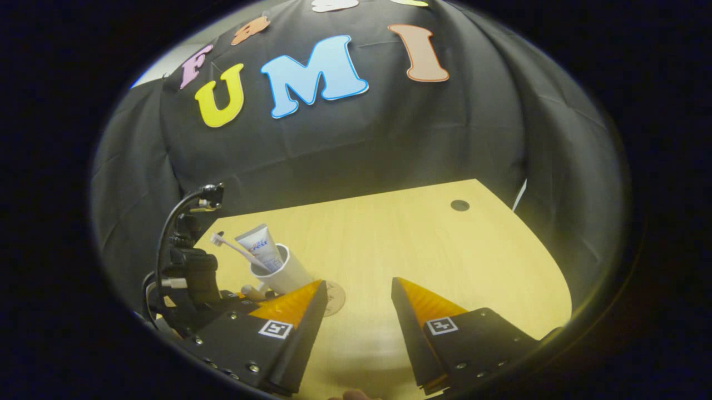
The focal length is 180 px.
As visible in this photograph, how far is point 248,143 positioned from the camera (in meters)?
0.60

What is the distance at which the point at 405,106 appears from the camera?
0.46 meters

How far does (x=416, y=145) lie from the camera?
532 millimetres

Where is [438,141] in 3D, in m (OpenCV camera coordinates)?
(0.273, -0.240, 0.514)

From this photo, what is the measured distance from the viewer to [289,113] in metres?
0.53

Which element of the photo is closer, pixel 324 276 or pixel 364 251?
pixel 324 276

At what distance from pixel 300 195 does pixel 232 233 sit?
0.33 meters

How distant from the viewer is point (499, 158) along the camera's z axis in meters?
0.48

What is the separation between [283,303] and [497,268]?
36.5 centimetres

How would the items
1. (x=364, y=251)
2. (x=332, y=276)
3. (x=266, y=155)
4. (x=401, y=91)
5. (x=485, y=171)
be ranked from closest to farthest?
(x=332, y=276) → (x=364, y=251) → (x=401, y=91) → (x=485, y=171) → (x=266, y=155)

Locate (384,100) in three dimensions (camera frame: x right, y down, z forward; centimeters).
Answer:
(8.5, -36.6, 45.7)

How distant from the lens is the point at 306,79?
44.3 cm

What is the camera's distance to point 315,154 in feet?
1.96

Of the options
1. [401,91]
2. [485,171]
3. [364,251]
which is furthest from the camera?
[485,171]

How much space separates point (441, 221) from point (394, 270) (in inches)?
7.68

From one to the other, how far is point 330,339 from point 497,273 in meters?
0.33

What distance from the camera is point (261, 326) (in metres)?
0.06

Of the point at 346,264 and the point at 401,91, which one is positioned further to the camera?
the point at 401,91

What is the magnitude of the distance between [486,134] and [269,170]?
83.6 cm

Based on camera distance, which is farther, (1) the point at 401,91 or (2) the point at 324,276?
(1) the point at 401,91

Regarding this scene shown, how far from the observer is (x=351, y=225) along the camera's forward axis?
484mm

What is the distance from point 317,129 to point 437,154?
1.374 feet

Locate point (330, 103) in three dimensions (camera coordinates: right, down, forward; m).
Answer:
(-0.085, -0.375, 0.487)
